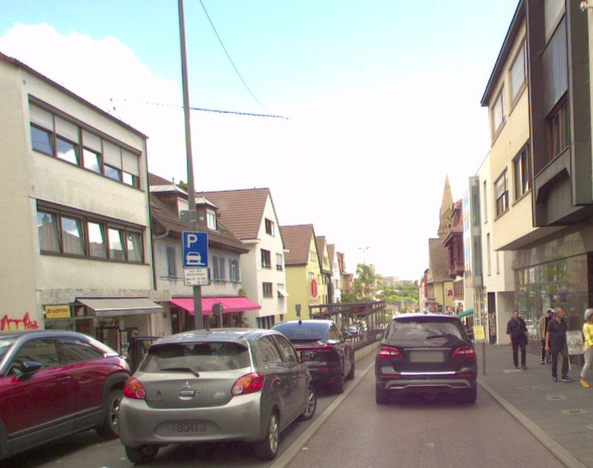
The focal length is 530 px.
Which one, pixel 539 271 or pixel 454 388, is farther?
pixel 539 271

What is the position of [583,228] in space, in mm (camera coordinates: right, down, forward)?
(7305, -221, 12635)

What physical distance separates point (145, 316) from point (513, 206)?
58.1 feet

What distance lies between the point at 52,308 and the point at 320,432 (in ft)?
49.3

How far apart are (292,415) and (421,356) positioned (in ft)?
10.1

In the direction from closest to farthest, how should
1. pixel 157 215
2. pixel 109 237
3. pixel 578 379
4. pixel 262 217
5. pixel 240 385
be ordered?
pixel 240 385
pixel 578 379
pixel 109 237
pixel 157 215
pixel 262 217

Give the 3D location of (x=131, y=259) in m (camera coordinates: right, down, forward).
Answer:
(-7.15, 1.30, 26.31)

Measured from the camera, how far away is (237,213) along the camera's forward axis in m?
45.9

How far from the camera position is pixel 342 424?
7656mm

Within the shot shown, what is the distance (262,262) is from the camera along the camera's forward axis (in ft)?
148

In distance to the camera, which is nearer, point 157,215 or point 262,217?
point 157,215

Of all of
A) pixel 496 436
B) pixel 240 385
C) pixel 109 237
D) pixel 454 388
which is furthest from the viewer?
pixel 109 237

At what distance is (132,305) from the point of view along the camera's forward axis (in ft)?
72.3

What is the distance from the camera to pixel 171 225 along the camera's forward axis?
95.3 feet

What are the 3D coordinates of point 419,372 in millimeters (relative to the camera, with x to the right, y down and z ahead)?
(2124, 2320, 8736)

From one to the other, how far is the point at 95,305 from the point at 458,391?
47.4ft

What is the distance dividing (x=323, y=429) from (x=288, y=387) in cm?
121

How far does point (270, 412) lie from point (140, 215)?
22.4 m

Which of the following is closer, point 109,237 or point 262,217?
point 109,237

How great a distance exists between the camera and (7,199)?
66.2 feet

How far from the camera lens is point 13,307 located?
19789 mm

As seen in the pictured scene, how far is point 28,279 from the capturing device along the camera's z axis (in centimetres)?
1977

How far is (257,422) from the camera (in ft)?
18.5
